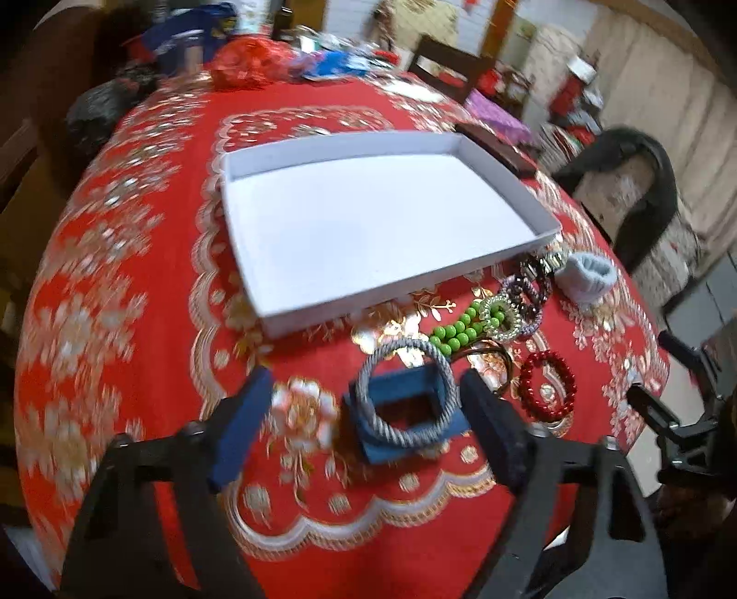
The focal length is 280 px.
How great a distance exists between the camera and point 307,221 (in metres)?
0.25

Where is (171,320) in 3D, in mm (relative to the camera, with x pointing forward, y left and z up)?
(178, 145, -13)

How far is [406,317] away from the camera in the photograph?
8.34 inches

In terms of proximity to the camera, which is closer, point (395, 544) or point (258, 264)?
point (395, 544)

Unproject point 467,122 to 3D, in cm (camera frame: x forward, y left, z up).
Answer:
(50.4, -22.7, 39.3)

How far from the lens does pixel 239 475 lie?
0.441ft

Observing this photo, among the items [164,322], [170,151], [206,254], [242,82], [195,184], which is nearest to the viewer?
[164,322]

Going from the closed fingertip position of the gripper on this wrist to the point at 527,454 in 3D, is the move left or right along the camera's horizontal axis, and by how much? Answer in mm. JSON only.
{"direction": "right", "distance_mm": 48}

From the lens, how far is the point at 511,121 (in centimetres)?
175.3

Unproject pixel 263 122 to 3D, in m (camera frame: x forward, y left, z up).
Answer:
(0.362, 0.159, 0.282)

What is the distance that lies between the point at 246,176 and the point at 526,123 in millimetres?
3767

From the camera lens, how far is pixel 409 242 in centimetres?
25.1

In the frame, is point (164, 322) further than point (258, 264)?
No

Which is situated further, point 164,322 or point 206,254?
point 206,254

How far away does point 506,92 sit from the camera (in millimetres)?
2284

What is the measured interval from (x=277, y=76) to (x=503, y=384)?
740 millimetres

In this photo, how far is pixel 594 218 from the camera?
1003 mm

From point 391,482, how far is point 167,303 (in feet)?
0.67

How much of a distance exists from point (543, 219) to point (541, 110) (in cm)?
360.6

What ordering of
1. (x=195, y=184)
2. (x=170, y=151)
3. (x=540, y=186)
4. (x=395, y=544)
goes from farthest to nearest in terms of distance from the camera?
(x=540, y=186) → (x=170, y=151) → (x=195, y=184) → (x=395, y=544)

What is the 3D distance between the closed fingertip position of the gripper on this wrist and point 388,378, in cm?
2.5

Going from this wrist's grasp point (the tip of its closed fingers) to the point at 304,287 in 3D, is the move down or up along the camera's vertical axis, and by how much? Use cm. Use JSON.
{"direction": "up", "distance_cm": 4.6}

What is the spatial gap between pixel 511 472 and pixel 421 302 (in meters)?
0.17

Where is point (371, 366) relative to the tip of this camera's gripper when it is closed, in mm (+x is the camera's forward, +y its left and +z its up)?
(13, -4, 2)

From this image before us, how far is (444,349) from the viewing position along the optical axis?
0.19 meters

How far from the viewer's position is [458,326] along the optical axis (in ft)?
0.67

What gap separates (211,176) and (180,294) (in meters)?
0.17
